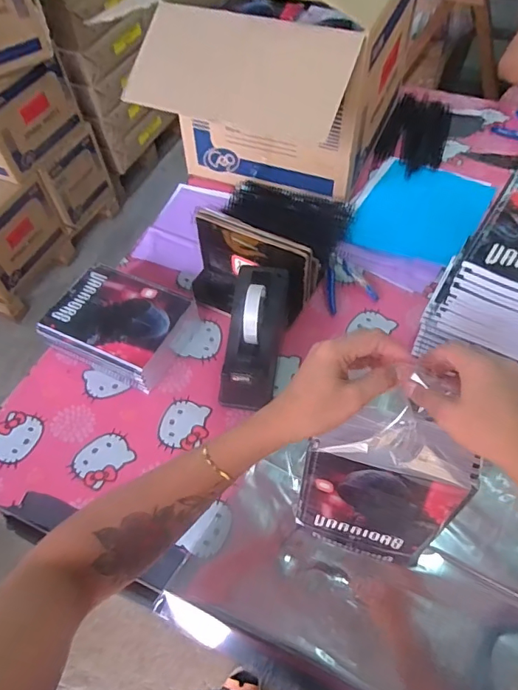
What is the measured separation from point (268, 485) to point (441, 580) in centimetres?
25.5

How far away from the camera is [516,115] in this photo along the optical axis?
1.169 m

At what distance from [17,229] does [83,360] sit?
4.833 feet

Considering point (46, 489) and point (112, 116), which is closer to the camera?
point (46, 489)

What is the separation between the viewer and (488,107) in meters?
1.205

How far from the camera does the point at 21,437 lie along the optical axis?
0.699m

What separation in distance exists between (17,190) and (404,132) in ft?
5.029

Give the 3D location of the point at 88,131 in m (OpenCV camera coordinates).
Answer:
(-0.797, -0.975, 2.360)

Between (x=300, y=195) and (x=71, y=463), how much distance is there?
68.2 centimetres

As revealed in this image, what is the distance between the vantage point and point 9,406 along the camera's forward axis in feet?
2.391

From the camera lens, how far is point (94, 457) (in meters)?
0.673

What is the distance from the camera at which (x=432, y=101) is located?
1.186 metres

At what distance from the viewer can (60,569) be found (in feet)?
1.127

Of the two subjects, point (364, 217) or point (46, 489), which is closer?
point (46, 489)

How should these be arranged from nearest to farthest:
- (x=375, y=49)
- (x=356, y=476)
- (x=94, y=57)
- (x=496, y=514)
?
(x=356, y=476)
(x=496, y=514)
(x=375, y=49)
(x=94, y=57)

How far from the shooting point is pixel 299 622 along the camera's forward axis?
530 millimetres

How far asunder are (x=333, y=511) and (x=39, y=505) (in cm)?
41.1

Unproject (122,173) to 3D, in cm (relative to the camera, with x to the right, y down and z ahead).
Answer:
(-69.8, -85.6, 255.0)

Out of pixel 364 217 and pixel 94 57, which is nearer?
pixel 364 217

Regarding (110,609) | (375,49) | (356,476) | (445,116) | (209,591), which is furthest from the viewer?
(110,609)

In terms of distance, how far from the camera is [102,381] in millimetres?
757

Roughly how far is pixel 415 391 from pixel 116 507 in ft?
0.929

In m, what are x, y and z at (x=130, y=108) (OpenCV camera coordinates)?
(-0.629, -1.131, 2.486)
